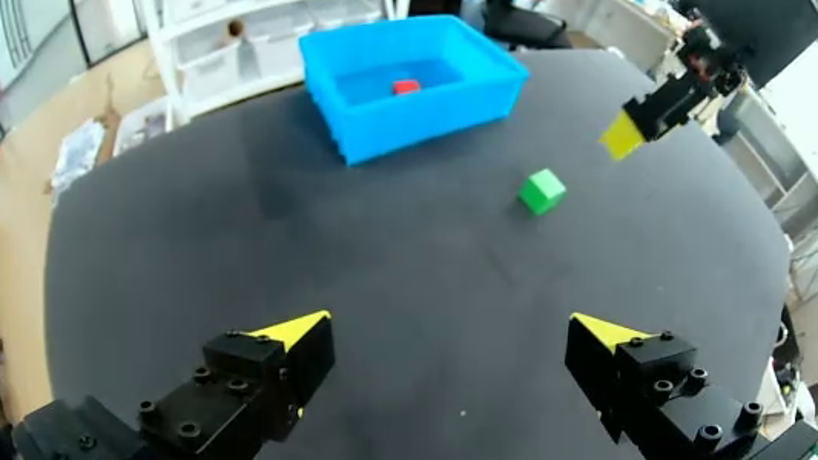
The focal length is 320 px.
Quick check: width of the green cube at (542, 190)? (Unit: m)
0.044 meters

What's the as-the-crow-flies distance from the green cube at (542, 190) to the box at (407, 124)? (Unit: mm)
146 millimeters

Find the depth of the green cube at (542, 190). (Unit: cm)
30.3 centimeters

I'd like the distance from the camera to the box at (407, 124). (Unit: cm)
31.2 centimeters

